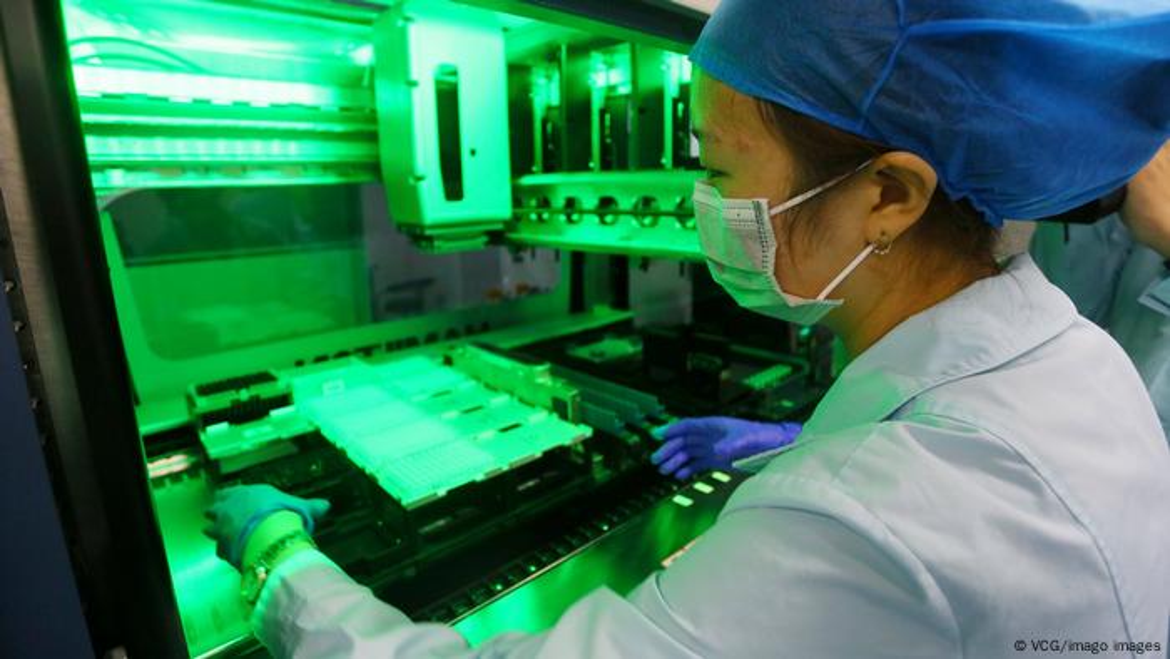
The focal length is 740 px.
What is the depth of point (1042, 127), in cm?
44.9
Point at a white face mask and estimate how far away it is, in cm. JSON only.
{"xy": [756, 253], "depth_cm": 53.2}
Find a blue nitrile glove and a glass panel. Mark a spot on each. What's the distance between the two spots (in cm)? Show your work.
Blue nitrile glove: at (716, 444), depth ≈ 83.6 cm
Glass panel: at (291, 265), depth ≈ 132.6 cm
Offset across the image ≈ 71.9 cm
Depth offset = 132.6 - 83.6 = 49.0 cm
Distance = √(offset across the image² + depth offset²) = √(71.9² + 49.0²) = 87.0 cm
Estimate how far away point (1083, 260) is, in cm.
91.1
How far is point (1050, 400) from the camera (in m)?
0.45
